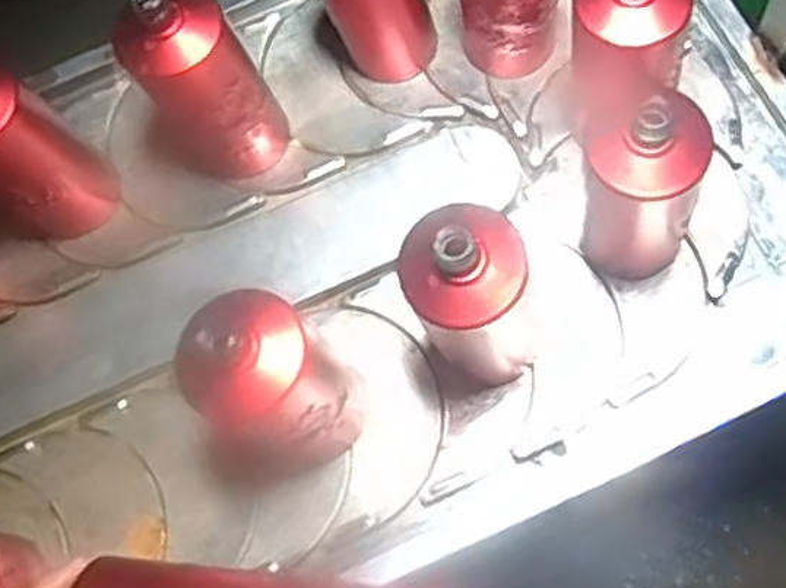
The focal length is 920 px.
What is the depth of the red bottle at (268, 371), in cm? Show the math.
Edge pixels: (218, 296), (312, 467)
Actual span: about 13.3 cm
Apparent span = sqrt((312 - 218)^2 + (467 - 296)^2) = 195 px
Distance = focal length * actual span / apparent span = 920 * 13.3 / 195 = 62.7 cm
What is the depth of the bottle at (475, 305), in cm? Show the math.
Edge pixels: (484, 205), (484, 384)
Actual span: about 12.4 cm
Apparent span = 384 - 205 = 179 px
Distance = focal length * actual span / apparent span = 920 * 12.4 / 179 = 63.7 cm
